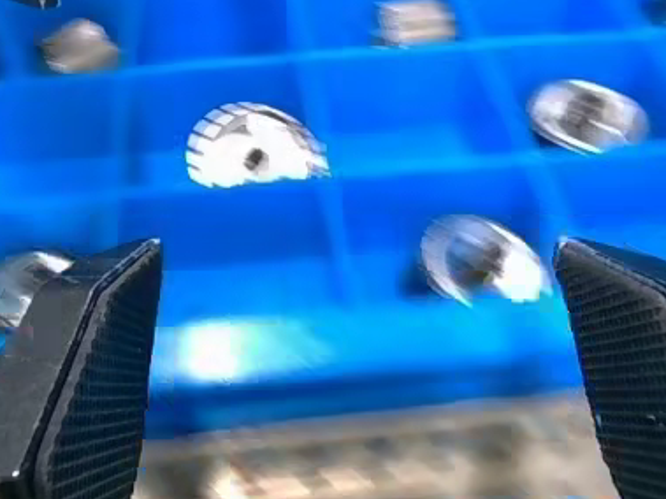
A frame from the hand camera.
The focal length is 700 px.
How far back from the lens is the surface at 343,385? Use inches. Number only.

5.0

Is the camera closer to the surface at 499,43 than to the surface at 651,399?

No

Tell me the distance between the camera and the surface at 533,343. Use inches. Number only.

5.1

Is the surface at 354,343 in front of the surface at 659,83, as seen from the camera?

Yes

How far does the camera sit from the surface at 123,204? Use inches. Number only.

6.7

